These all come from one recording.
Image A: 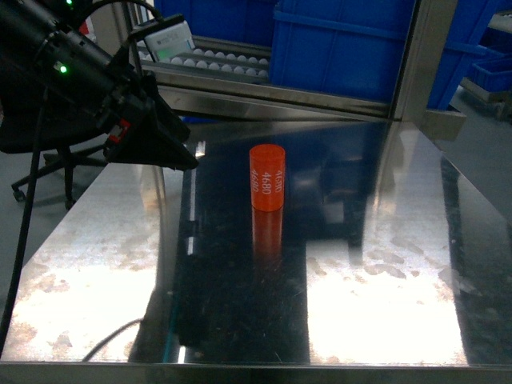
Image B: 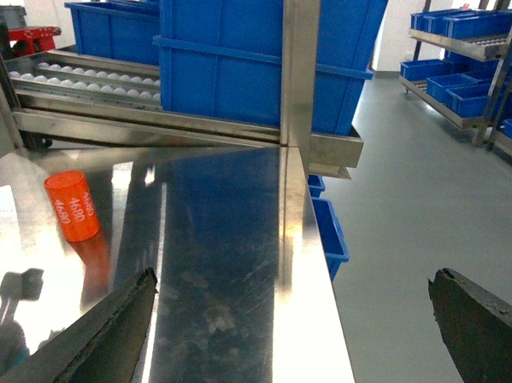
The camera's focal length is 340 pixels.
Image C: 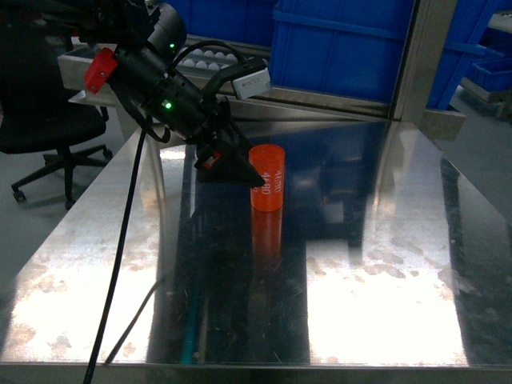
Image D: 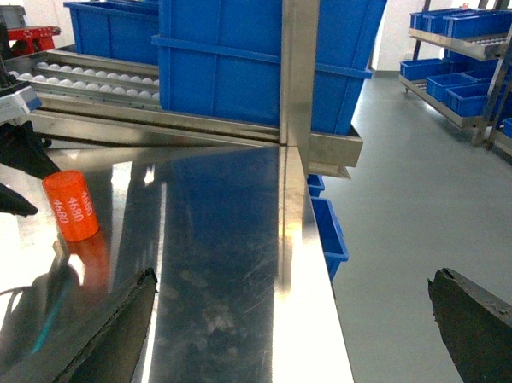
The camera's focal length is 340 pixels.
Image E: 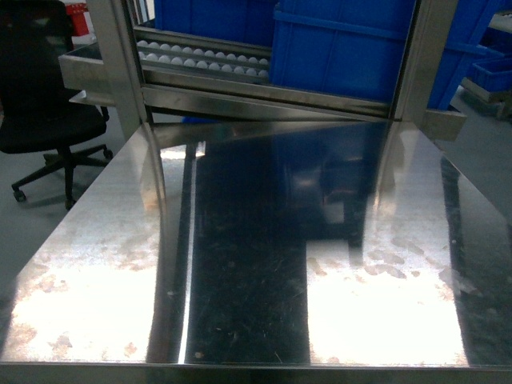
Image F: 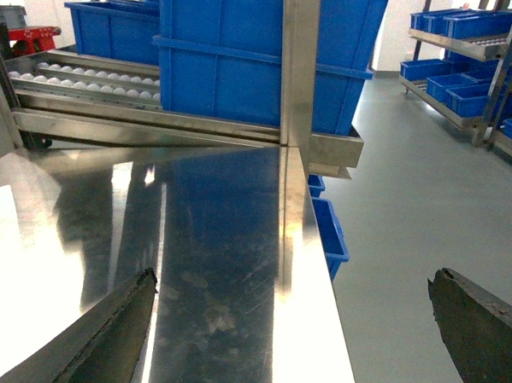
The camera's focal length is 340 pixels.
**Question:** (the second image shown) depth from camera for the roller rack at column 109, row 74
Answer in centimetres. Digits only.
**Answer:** 112.0

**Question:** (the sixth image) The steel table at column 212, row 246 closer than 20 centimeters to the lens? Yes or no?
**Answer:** no

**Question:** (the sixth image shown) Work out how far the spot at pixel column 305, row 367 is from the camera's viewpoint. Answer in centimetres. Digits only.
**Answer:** 28.9

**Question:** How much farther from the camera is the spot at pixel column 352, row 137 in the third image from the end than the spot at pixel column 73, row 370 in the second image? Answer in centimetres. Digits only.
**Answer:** 73.9

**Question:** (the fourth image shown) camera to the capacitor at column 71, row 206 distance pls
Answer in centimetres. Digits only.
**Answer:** 42.2

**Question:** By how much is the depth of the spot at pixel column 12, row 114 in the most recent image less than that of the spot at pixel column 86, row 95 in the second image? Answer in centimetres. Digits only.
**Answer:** 21.2

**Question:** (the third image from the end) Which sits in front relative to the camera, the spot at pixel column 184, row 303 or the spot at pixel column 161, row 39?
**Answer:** spot at pixel column 184, row 303

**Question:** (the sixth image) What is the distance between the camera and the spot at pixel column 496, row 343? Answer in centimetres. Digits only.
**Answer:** 7.2

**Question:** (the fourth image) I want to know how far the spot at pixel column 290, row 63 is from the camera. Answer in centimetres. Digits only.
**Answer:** 65.6

